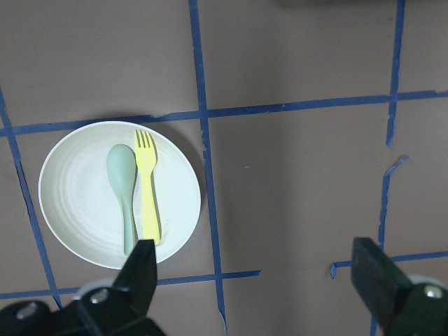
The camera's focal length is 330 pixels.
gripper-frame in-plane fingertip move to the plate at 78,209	22 cm left, 8 cm down
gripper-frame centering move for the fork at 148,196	12 cm left, 5 cm down
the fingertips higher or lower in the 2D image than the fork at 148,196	lower
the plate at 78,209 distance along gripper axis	26 cm
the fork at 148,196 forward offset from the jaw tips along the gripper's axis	26 cm
